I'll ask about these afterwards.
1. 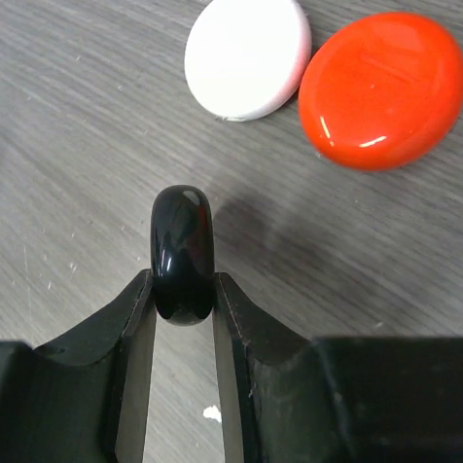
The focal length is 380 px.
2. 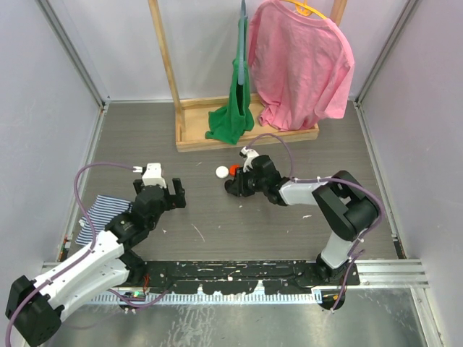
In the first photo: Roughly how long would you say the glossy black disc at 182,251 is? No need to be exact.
5 cm.
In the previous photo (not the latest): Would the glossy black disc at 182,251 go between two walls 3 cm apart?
Yes.
